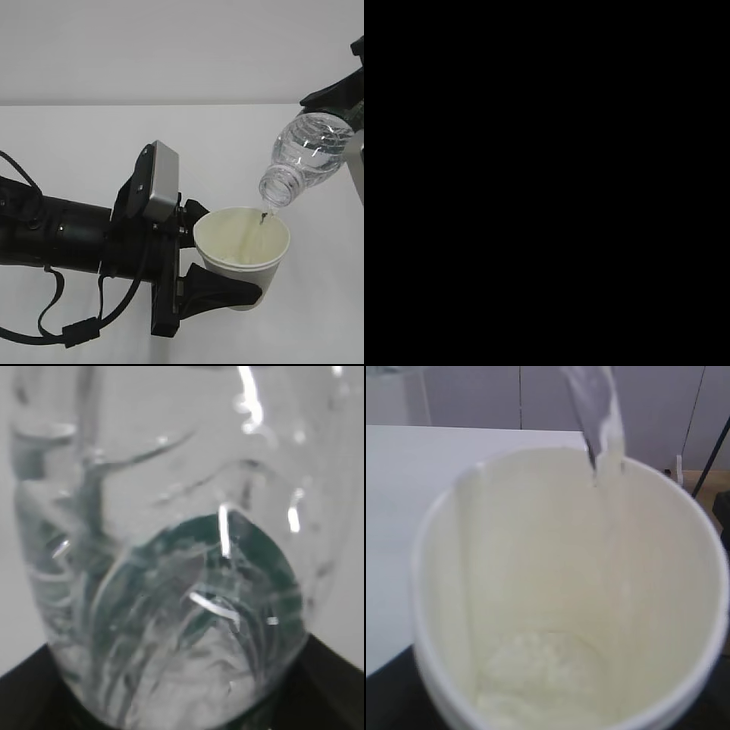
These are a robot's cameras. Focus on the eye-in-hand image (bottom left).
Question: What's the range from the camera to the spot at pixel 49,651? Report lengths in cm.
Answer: About 8.7 cm.

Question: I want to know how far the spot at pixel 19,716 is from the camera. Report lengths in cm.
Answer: About 6.2 cm.

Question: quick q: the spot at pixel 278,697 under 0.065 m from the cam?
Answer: Nope.

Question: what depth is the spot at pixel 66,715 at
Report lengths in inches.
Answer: About 3.0 in.

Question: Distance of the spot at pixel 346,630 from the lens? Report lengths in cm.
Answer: About 36.2 cm.

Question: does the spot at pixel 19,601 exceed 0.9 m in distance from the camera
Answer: Nope.

